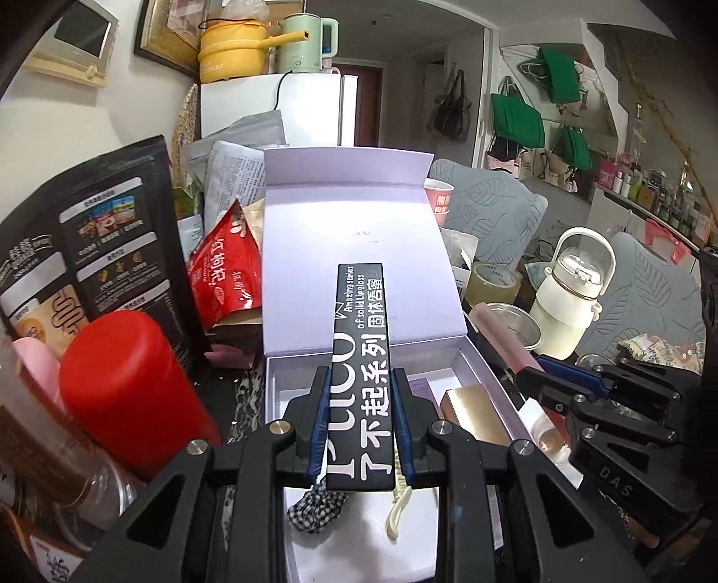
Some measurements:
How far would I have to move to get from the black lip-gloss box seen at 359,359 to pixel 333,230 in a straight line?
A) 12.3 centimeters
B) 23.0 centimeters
B) 23.0 centimeters
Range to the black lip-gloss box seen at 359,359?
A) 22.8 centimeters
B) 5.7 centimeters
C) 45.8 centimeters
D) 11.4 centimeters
D) 11.4 centimeters
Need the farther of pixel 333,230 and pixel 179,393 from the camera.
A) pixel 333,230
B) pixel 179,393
A) pixel 333,230
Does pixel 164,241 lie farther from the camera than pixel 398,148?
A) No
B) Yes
A) No
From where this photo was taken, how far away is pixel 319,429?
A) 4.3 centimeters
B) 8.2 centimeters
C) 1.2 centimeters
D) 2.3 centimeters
B) 8.2 centimeters
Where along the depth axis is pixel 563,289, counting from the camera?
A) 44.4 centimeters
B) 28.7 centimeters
B) 28.7 centimeters
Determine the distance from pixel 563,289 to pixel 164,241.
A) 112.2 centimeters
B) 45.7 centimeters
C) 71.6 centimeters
B) 45.7 centimeters
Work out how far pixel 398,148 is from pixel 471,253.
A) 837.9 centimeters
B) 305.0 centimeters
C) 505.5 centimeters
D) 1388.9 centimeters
B) 305.0 centimeters
